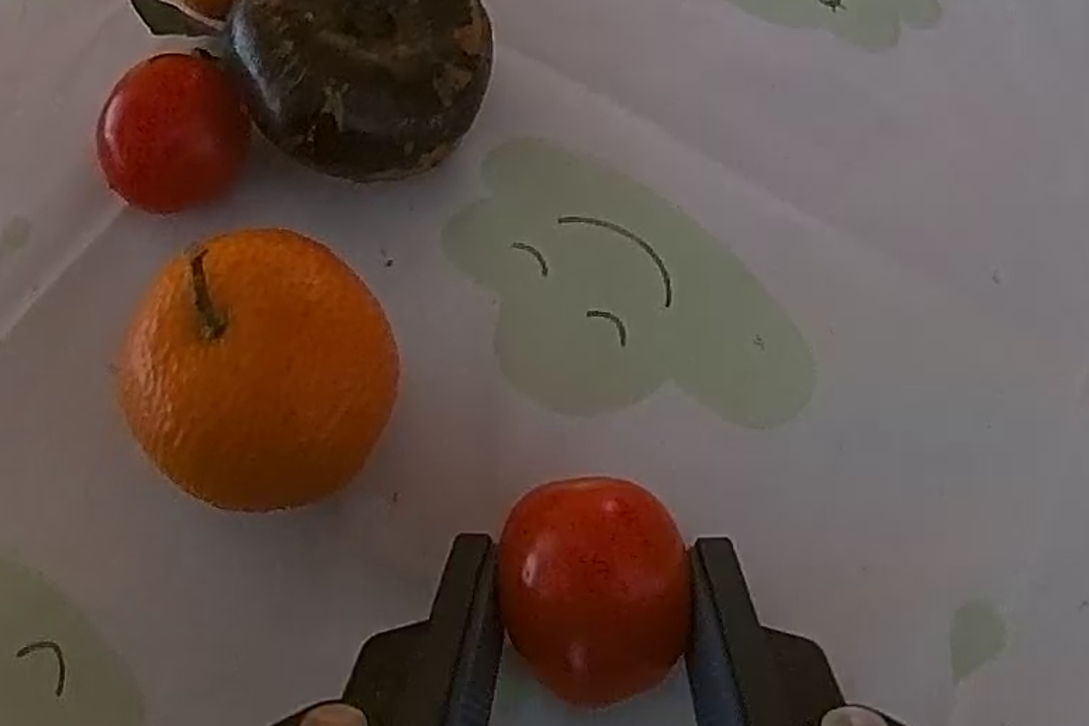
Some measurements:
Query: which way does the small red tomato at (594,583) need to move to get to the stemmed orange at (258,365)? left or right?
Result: left
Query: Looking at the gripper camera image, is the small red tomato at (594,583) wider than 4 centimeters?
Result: nope
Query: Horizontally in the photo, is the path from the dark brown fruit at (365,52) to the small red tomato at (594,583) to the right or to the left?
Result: right
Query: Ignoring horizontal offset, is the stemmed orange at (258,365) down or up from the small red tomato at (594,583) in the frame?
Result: up
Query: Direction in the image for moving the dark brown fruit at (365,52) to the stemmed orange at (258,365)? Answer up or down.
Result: down
